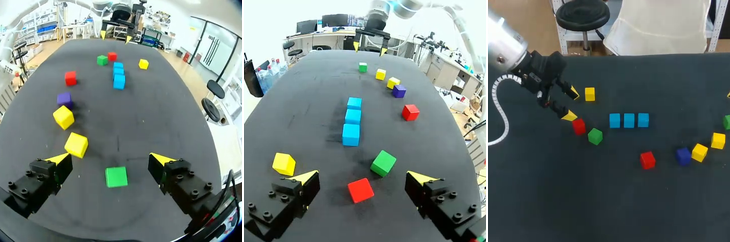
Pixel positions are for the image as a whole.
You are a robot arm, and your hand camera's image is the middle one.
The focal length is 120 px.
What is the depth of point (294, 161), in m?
0.189
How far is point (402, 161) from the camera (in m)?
0.220
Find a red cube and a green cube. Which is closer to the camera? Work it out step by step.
Red cube: at (361, 189), depth ~ 15.4 cm
Green cube: at (382, 162), depth ~ 18.5 cm
Compare the depths: 15.4 < 18.5
Closer to the camera: red cube
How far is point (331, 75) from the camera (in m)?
0.402
